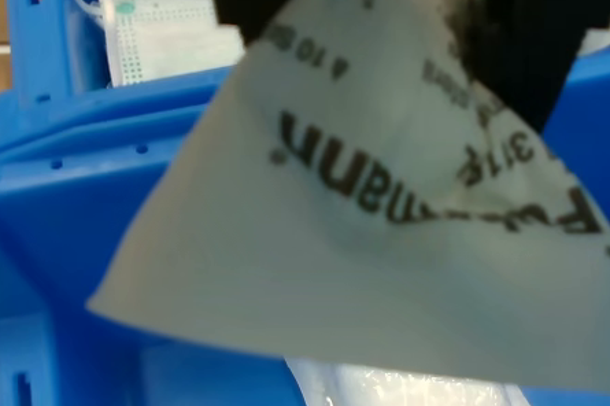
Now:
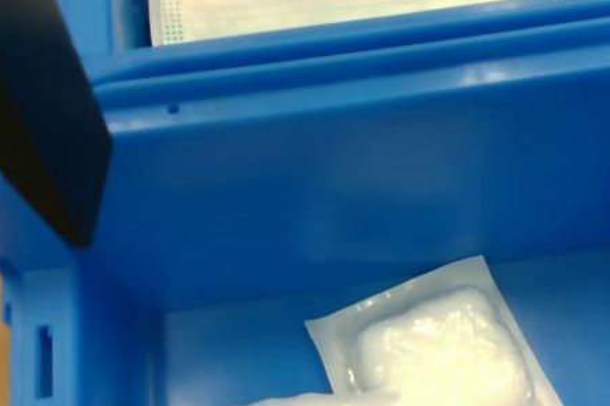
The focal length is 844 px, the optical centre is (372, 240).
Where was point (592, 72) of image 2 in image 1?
hidden
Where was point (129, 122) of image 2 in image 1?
[98, 165]
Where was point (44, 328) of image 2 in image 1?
[21, 375]
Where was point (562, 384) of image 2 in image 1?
[541, 397]
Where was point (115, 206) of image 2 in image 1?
[88, 249]
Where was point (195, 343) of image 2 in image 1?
[173, 379]
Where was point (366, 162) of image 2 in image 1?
hidden
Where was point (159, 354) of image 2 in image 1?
[137, 392]
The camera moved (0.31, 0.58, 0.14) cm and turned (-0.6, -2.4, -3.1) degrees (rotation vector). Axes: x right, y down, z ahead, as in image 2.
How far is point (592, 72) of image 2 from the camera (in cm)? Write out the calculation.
In image 1: hidden, so can't triangulate
Estimated depth ≈ 22.0 cm
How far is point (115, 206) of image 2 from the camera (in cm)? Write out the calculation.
In image 1: (88, 249)
Lens distortion: small
Without the rotation = (88, 249) rotated by (0.6, 2.4, 3.1) degrees = (127, 226)
Shift in y = 226 - 206 = 20 px
Pixels from centre = 226 - 240 = -14 px
Depth = (focal length · move down - pixels from centre · move ahead) / shift = (844 · 0.58 - (-14) · 0.14) / 20 = (489.52 - (-1.96)) / 20 = 491.48 / 20 = 24.6 cm
